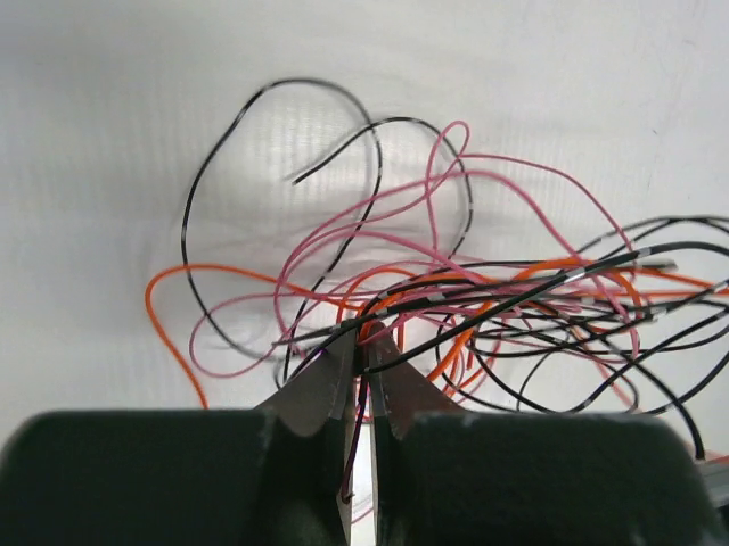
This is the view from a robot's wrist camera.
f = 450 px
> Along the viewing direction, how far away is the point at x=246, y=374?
7.4 in
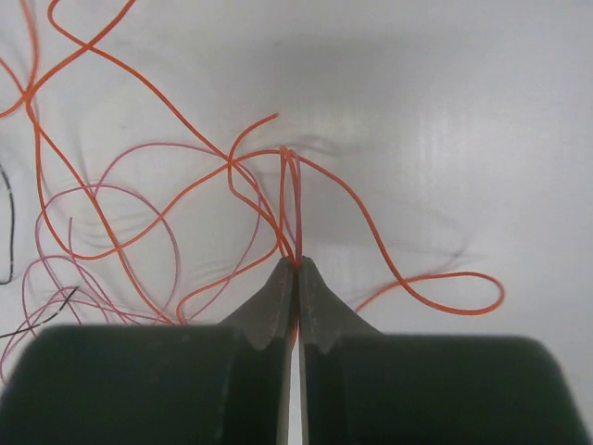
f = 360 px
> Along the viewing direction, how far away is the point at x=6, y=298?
10.0 in
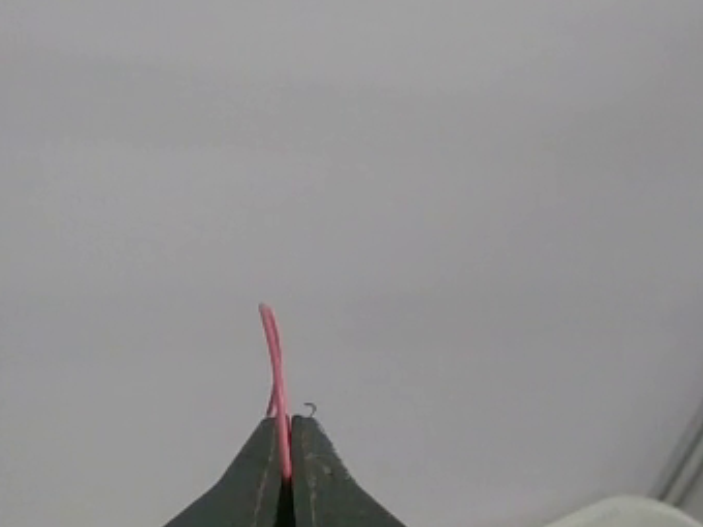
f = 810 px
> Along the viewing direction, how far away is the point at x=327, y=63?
20.7 in
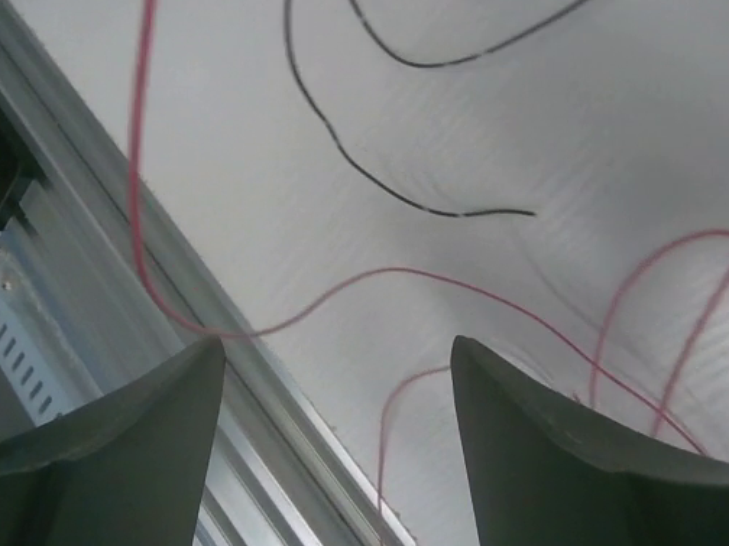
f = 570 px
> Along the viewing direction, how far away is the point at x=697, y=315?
7.2 in
